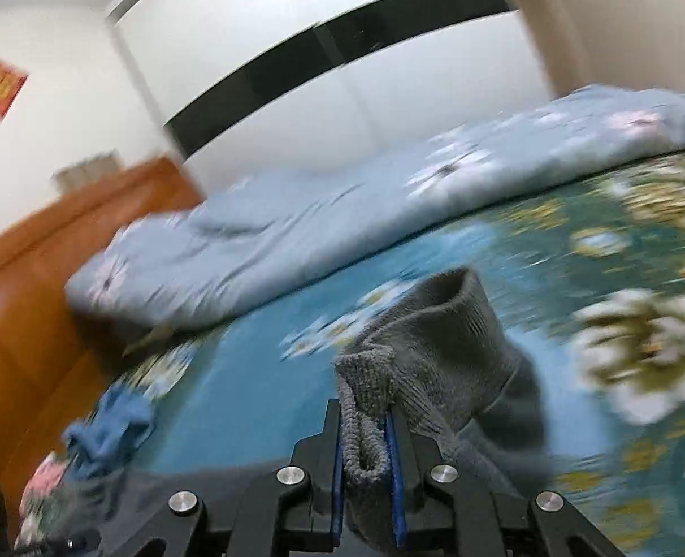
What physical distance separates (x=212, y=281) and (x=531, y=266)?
28.48 inches

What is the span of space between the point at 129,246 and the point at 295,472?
107.5 centimetres

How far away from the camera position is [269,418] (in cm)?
43.8

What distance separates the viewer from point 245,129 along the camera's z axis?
1764 millimetres

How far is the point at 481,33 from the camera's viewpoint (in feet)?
4.53

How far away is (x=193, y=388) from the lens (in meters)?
0.63

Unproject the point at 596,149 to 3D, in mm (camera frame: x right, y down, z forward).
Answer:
(485, -271, 510)

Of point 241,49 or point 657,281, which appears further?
point 241,49

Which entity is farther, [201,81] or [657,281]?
[201,81]

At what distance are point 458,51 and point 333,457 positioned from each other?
194.5cm

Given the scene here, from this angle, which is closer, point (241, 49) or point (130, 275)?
point (130, 275)

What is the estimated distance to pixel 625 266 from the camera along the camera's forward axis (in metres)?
0.32

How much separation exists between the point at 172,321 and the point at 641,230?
0.97 metres

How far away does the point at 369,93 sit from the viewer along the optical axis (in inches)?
64.06

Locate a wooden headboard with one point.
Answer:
(5,315)

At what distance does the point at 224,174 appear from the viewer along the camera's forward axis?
1888 mm

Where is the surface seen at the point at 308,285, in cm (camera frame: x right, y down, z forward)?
(-7.2, 1.5, 74.5)

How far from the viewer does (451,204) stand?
2.076 feet
